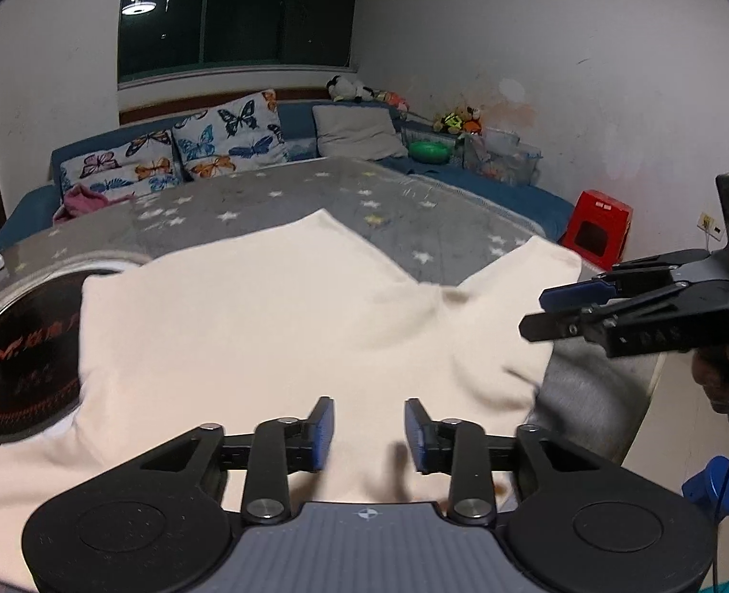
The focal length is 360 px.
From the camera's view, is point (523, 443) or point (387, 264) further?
point (387, 264)

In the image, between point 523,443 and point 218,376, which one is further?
point 218,376

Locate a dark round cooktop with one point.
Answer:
(28, 347)

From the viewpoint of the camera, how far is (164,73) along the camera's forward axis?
187.3cm

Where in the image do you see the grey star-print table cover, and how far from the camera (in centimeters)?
(415, 208), 49.2 centimeters

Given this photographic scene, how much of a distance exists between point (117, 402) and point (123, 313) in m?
0.101

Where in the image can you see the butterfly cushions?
(224,141)

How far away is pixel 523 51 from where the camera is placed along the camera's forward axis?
164.4cm

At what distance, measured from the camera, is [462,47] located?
76.50 inches

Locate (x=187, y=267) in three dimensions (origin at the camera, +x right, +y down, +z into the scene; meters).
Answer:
(-0.168, -0.029, 0.309)

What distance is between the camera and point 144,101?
5.704 ft

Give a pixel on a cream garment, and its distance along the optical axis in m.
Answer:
(272,337), 0.240 m

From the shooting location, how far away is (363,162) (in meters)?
0.714

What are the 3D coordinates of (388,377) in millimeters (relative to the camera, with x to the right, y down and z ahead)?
(14, 50, 214)

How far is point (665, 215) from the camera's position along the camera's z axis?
1.367 m

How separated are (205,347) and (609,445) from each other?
28.1 cm

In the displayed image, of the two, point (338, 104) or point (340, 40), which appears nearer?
point (338, 104)

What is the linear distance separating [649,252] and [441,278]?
1.924 meters

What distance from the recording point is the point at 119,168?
1316 mm

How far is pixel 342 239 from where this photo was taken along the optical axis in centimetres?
36.2

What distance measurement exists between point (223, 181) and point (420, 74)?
2378 mm
